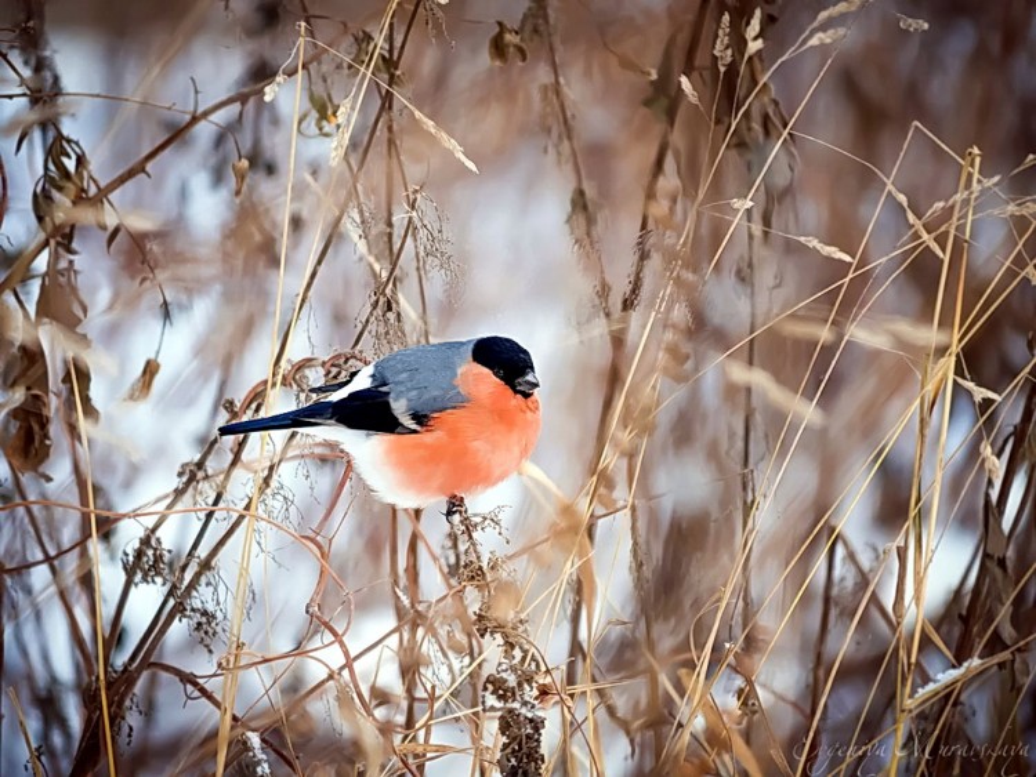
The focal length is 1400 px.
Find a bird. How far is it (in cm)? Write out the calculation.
Pixel: (426, 418)
Edge pixels: (221, 435), (539, 407)
Span in the image = √((539 - 221)² + (435 - 407)²) = 319 px
Real span ≈ 14.2 cm
Distance = focal length × real span / span in the image = 1400 × 14.2 / 319 = 62.3 cm
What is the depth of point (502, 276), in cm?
65.1
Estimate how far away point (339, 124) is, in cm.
63.3
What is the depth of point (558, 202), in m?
0.657
